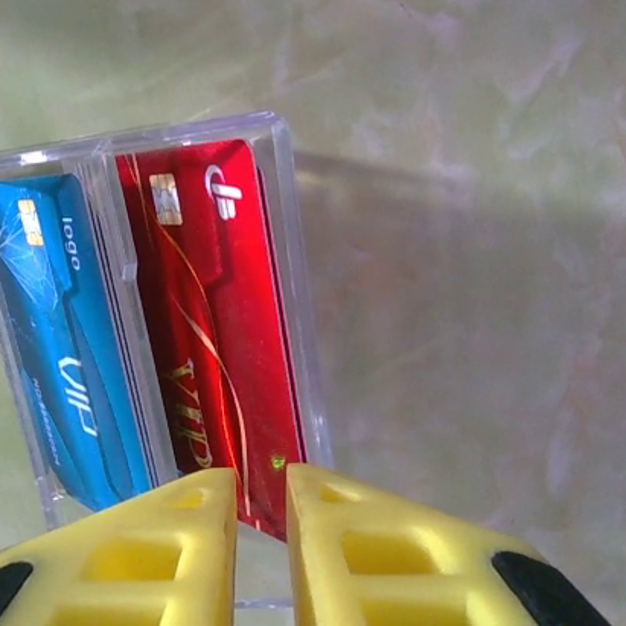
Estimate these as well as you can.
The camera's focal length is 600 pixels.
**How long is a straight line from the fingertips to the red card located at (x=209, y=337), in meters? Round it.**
Roughly 0.04m.

